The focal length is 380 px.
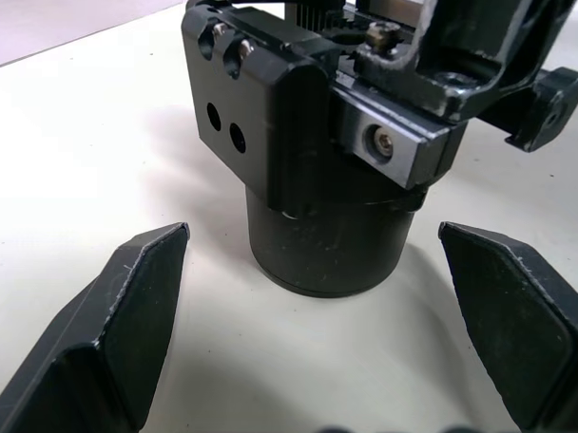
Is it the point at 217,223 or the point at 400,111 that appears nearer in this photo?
the point at 400,111

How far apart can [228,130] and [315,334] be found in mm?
54

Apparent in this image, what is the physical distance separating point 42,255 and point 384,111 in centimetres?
10.7

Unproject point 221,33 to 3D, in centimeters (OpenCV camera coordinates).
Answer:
(-1.3, -3.5, 7.0)

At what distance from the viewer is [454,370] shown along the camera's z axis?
0.09 m

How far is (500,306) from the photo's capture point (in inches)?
2.92

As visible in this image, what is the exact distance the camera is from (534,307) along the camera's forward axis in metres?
0.07

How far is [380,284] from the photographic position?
0.349ft

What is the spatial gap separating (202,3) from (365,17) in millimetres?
37

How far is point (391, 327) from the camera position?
97 millimetres

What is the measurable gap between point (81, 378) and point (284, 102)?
0.05 meters

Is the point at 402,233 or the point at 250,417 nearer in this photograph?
the point at 250,417

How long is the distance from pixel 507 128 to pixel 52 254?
0.410 feet

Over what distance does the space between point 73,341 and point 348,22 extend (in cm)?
8.3

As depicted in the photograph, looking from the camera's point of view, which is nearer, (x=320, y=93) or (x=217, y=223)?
(x=320, y=93)

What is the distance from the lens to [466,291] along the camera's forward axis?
0.287 ft

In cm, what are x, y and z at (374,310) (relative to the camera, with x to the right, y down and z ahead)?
(2.3, 2.5, 10.0)

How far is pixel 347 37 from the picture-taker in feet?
0.26

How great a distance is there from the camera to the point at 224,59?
0.07 m

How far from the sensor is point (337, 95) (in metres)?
0.07

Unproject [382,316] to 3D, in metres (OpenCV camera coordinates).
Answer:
(0.025, 0.026, 0.099)

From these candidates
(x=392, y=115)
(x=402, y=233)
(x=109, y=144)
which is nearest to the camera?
(x=392, y=115)

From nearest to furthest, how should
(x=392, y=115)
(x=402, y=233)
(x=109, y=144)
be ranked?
(x=392, y=115) → (x=402, y=233) → (x=109, y=144)
